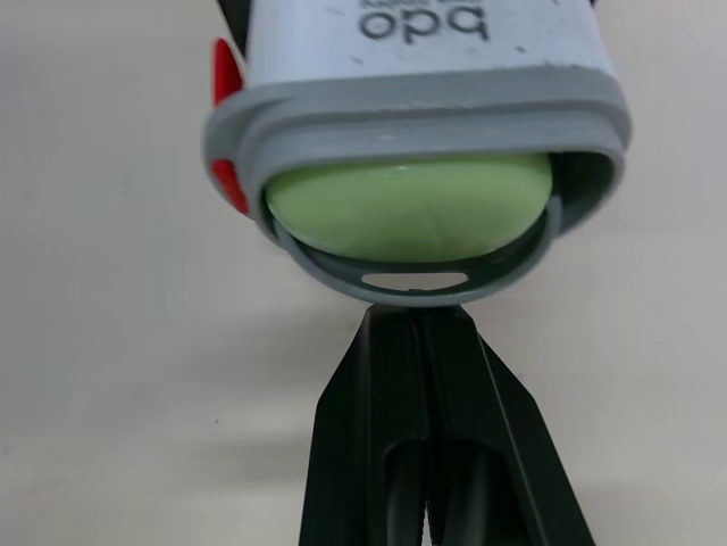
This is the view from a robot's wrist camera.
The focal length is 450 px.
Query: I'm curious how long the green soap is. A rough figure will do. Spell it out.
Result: four centimetres
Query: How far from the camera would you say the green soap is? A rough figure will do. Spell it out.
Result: seven centimetres
